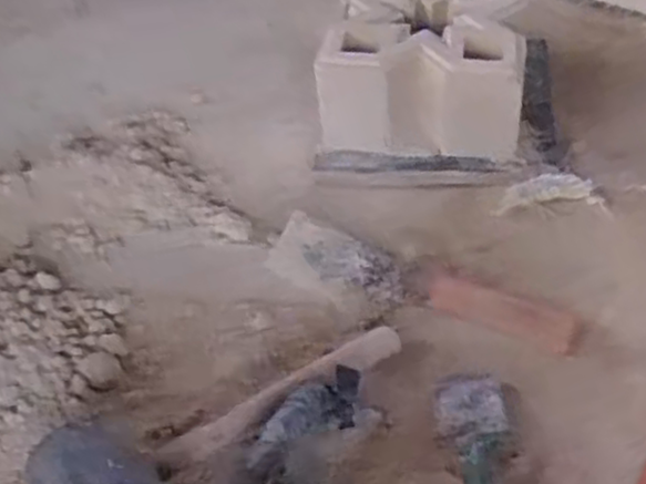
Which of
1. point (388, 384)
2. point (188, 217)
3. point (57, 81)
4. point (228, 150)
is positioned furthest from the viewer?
point (57, 81)

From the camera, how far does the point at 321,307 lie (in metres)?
0.737

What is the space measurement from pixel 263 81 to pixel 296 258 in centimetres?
31.5

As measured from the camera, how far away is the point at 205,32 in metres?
1.127

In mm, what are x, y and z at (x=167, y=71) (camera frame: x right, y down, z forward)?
(-196, -218, 1114)

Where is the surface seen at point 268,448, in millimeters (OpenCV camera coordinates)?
(-35, 135, 557)

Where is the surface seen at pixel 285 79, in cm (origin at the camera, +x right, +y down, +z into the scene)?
(-4.2, -18.7, 98.4)

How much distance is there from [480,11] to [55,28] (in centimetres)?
53.0

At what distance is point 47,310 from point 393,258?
299 mm

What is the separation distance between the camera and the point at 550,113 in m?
0.880

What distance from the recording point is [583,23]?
1.039 metres

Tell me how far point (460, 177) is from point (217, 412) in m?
0.346

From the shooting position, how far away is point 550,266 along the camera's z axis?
0.763 m

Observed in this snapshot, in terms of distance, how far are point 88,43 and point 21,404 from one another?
55.5 centimetres

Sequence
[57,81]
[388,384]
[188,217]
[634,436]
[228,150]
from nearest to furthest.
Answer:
1. [634,436]
2. [388,384]
3. [188,217]
4. [228,150]
5. [57,81]

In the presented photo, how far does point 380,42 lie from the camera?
830 mm

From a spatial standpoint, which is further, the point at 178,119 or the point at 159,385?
the point at 178,119

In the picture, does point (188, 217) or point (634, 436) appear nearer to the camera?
point (634, 436)

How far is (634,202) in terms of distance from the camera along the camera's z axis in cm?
81.1

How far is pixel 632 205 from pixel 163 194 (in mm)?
457

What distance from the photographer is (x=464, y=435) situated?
1.990ft

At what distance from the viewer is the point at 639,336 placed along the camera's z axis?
0.690m

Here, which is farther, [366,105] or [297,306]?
[366,105]
